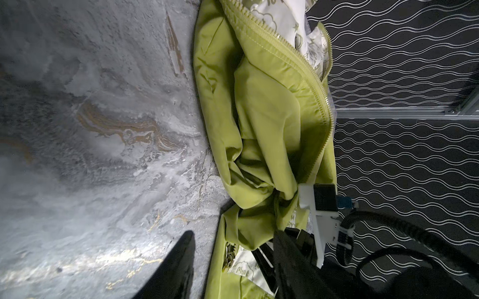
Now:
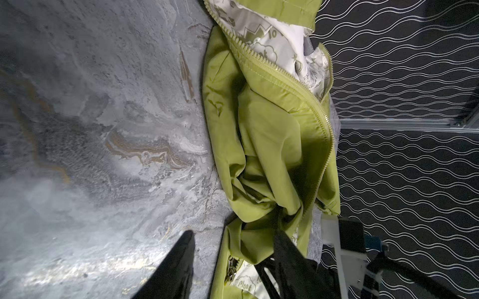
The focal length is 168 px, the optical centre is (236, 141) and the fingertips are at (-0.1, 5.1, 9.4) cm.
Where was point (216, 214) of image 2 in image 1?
[211, 202]
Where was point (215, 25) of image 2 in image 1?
out of view
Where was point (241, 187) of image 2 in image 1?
[239, 171]
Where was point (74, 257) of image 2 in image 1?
[43, 249]
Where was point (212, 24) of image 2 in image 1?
out of view
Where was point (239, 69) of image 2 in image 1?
[235, 39]
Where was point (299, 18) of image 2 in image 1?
out of view
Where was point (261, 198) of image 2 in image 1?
[259, 183]
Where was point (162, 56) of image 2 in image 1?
[144, 19]
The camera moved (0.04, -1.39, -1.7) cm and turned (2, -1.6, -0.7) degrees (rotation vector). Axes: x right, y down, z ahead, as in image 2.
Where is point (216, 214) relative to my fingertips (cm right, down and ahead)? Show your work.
Match in image 1: (211, 202)
Lens distortion: small
Without the rotation = (211, 202) rotated by (-2, 1.6, 0.7) degrees = (215, 208)
Disparity in y = 208 - 214 = -6 px, too small to triangulate
Estimated depth ≈ 22.9 cm
Right of the camera ≈ -2.7 cm
Down from the camera ≈ 9.4 cm
From the fingertips = (right, down, depth) - fingertips = (-2.7, 9.4, 22.9) - (-0.1, 5.1, 9.4) = (-2.6, 4.3, 13.5) cm
Is that point where the fingertips would close? no
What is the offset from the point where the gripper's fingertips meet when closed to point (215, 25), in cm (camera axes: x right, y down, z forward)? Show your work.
Match in image 1: out of view, so can't triangulate
Estimated depth ≈ 20.1 cm
Right of the camera ≈ -2.5 cm
Down from the camera ≈ -13.0 cm
From the fingertips = (right, down, depth) - fingertips = (-2.5, -13.0, 20.1) - (-0.1, 5.1, 9.4) = (-2.4, -18.1, 10.7) cm
Is that point where the fingertips would close? no
